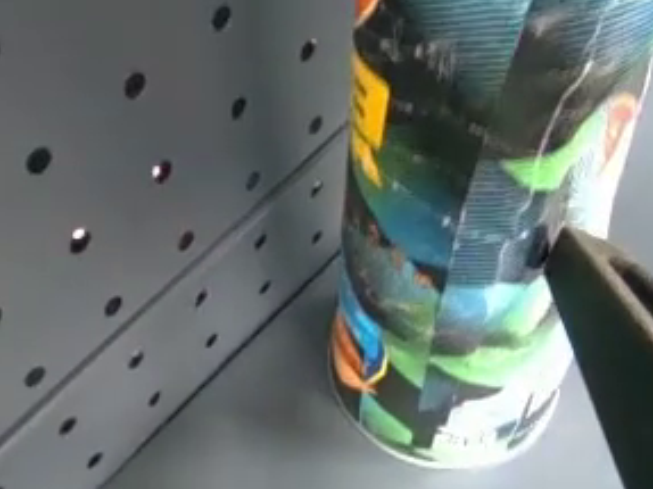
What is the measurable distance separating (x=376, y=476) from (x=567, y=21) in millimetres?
143

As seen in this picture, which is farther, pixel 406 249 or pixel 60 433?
pixel 60 433

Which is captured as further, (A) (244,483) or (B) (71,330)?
(A) (244,483)

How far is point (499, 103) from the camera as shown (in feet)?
0.399

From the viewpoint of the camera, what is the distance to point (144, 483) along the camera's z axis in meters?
0.211

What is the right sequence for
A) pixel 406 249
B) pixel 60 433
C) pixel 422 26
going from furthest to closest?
pixel 60 433 → pixel 406 249 → pixel 422 26

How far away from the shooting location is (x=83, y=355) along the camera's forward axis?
6.82 inches

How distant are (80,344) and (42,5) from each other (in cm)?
8.3

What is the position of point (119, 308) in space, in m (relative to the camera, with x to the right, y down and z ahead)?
(-0.051, 0.015, 0.176)

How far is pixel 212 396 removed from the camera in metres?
0.229

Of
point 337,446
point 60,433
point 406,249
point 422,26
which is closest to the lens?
point 422,26

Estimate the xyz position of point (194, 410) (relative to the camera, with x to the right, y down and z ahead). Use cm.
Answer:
(-4.1, 5.1, 22.5)

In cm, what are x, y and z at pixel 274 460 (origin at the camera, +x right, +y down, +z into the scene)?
(-1.6, 6.4, 21.6)

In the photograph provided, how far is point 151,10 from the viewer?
0.457 ft

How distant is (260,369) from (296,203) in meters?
0.054

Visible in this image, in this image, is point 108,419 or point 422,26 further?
point 108,419

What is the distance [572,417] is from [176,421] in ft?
0.383

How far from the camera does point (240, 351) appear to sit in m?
0.239

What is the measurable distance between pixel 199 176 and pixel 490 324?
73 millimetres

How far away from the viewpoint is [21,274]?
144 millimetres

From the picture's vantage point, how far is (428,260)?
15.0cm

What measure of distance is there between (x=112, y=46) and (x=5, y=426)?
3.57 inches

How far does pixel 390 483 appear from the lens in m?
0.213
